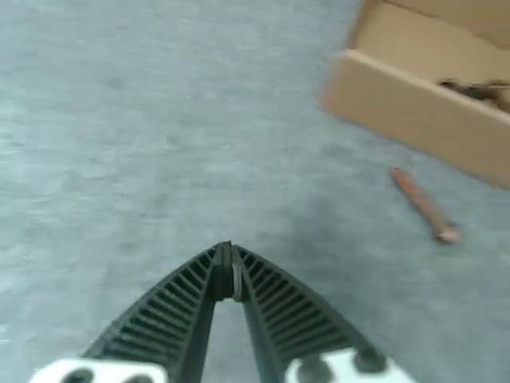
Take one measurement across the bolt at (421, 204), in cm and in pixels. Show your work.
Real size ≈ 7.5 cm
Endpoints: (391, 170), (454, 242)
Size in pixels = √((454 - 391)² + (242 - 170)²) = 96 px
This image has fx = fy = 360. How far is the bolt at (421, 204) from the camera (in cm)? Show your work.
Depth = focal length · real size / size in pixels = 360 · 7.5 / 96 = 28.1 cm
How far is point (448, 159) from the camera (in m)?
0.322
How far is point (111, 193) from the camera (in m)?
0.277
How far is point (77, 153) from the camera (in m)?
0.287
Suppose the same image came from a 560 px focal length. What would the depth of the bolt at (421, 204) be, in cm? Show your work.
Depth = focal length · real size / size in pixels = 560 · 7.5 / 96 = 43.8 cm
